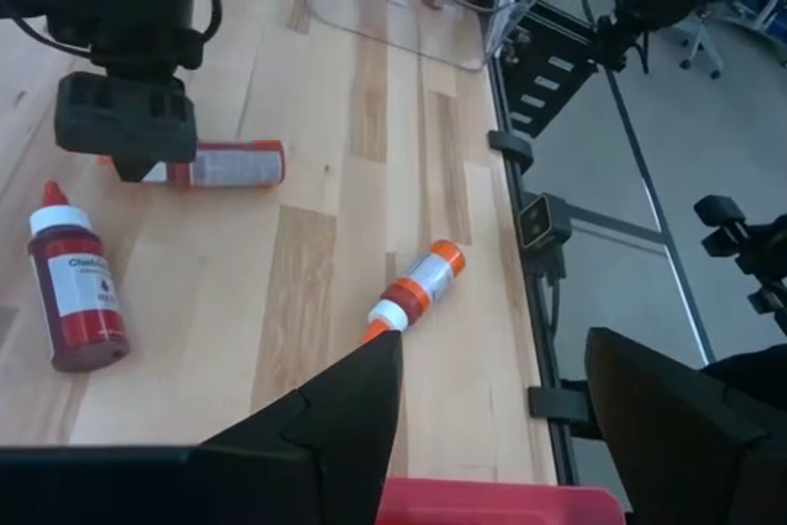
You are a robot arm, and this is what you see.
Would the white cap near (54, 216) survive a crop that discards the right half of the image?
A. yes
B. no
A
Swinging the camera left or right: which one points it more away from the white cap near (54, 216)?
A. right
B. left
A
